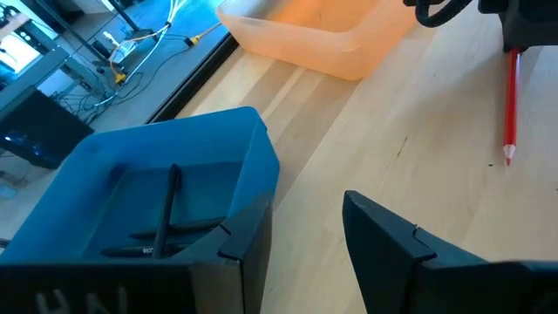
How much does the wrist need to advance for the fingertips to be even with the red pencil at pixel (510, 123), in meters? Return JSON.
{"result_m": 0.118}

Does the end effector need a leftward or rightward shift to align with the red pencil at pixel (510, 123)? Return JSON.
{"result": "right"}

